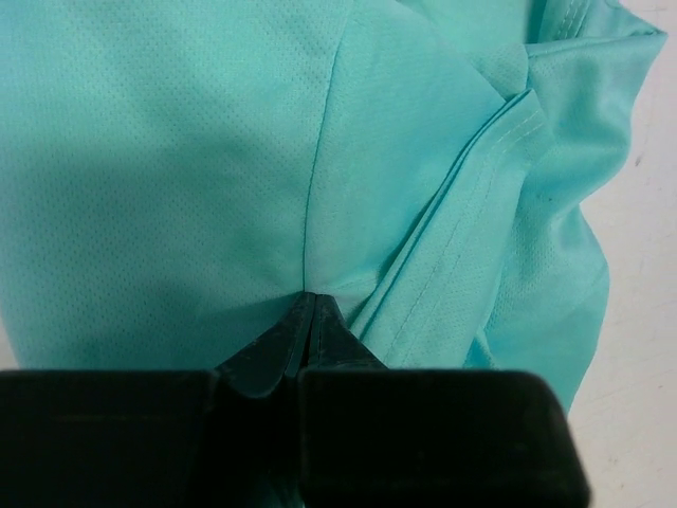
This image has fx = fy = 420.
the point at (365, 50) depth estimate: 5 inches.
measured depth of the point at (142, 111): 5 inches.
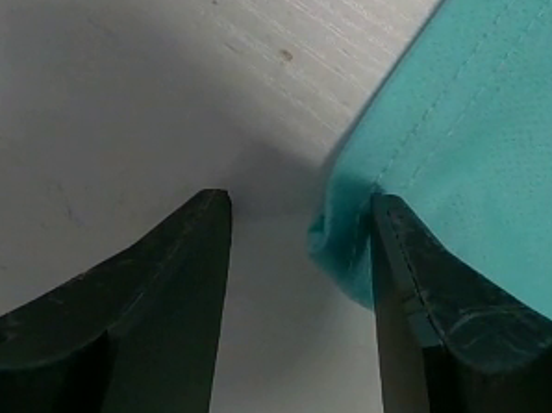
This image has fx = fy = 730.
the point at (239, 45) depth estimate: 5 inches.
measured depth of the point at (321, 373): 7 inches.
